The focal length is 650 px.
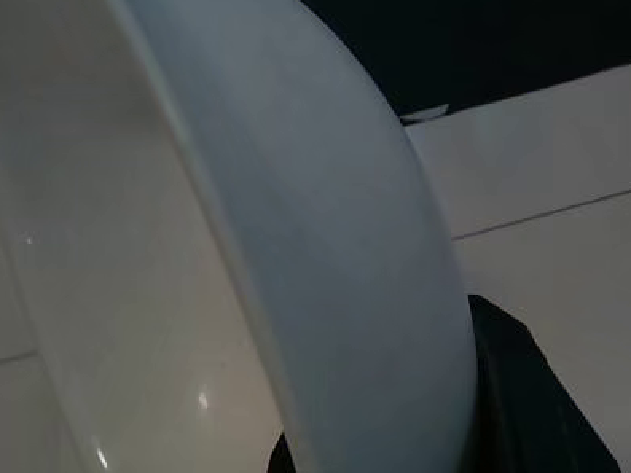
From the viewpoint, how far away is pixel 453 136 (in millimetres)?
1008

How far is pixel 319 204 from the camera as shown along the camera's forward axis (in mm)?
64

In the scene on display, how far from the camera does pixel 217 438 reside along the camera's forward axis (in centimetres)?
18.4

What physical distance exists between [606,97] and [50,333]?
3.218 feet

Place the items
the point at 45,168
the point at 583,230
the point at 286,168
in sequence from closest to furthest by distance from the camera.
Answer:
1. the point at 286,168
2. the point at 45,168
3. the point at 583,230

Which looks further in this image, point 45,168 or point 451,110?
point 451,110

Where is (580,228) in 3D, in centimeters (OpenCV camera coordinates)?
(36.3, -1.1, 87.2)

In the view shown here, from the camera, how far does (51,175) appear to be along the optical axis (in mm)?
184

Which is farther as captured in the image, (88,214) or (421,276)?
(88,214)

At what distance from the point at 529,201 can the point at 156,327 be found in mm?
805

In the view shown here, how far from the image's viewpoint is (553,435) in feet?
0.22

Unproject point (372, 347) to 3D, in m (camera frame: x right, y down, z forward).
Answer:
(0.005, 0.011, 0.062)

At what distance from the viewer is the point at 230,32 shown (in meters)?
0.07

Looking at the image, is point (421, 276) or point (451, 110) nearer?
point (421, 276)

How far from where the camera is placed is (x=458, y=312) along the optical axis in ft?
0.23

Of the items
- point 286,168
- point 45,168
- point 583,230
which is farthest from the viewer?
point 583,230

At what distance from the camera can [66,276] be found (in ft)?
0.63

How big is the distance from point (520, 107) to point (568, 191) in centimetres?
17.8

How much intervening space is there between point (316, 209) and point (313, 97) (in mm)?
15

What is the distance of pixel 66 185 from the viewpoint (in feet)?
0.61

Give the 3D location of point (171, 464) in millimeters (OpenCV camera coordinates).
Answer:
(-40, 64, 185)
